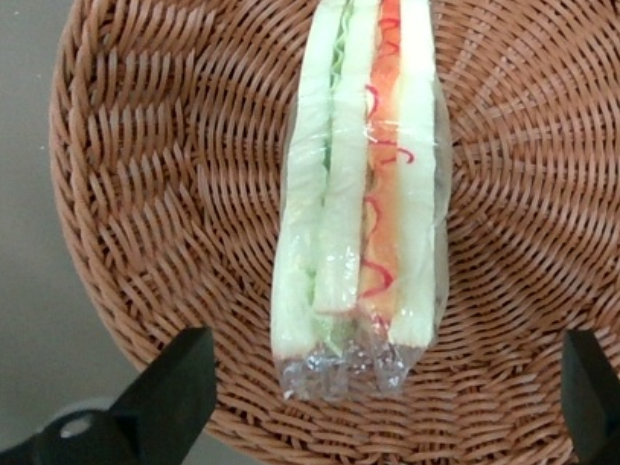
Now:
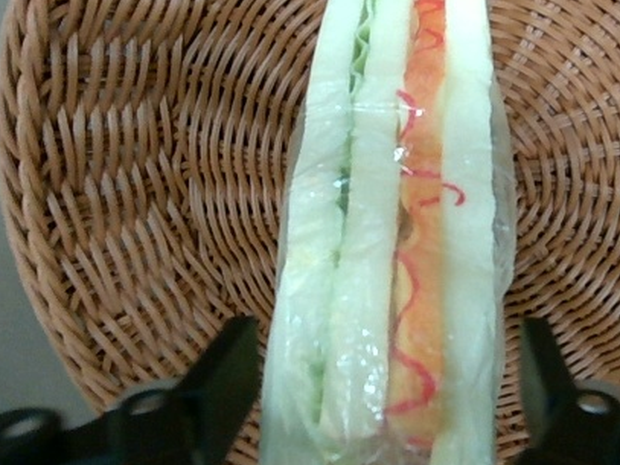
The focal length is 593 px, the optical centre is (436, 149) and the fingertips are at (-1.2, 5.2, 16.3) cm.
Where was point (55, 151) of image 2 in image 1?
[97, 139]
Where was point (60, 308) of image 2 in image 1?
[98, 264]
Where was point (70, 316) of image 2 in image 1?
[106, 271]
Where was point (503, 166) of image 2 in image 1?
[443, 138]
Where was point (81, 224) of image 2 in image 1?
[114, 199]
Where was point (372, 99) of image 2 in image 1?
[346, 91]
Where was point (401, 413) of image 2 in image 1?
[369, 296]
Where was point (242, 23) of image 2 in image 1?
[243, 39]
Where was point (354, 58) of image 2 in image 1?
[333, 63]
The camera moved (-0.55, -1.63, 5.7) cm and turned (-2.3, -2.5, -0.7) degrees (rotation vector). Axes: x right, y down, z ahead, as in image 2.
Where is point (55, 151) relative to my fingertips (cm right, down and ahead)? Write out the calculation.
Match in image 1: (97, 139)
Lens distortion: small
Corrected for the turn = (97, 139) rotated by (2.3, 2.5, 0.7) degrees = (130, 112)
Disparity in x = 130 - 55 = 75 px
Pixels from centre = 130 - 436 = -306 px
Depth = (focal length * move right - pixels from centre * move ahead) / disparity = (593 * (-0.55) - (-306) * 5.7) / 75 = (-326.15 - (-1744.2)) / 75 = 1418.05 / 75 = 18.9 cm
Right of the camera = (x - centre x) * depth / focal length = (55 - 436) * 18.9 / 593 = -12.1 cm
Down from the camera = (y - centre y) * depth / focal length = (151 - 149) * 18.9 / 593 = 0.1 cm
From the fingertips = (right, down, depth) - fingertips = (-12.1, 0.1, 18.9) - (-1.2, 5.2, 16.3) = (-10.9, -5.1, 2.6) cm
Between the fingers? no
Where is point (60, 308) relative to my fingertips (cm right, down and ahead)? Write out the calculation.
Match in image 1: (98, 264)
Lens distortion: small
Corrected for the turn = (98, 264) rotated by (2.3, 2.5, 0.7) degrees = (132, 233)
Disparity in y = 233 - 308 = -75 px
Pixels from centre = 233 - 149 = 84 px
Depth = (focal length * move down - pixels from centre * move ahead) / disparity = (593 * (-1.63) - 84 * 5.7) / (-75) = (-966.59 - 478.8) / (-75) = -1445.39 / (-75) = 19.3 cm
Right of the camera ~ -12.4 cm
Down from the camera ~ 5.2 cm
From the fingertips = (right, down, depth) - fingertips = (-12.4, 5.2, 19.3) - (-1.2, 5.2, 16.3) = (-11.2, 0.0, 3.0) cm
Between the fingers? no
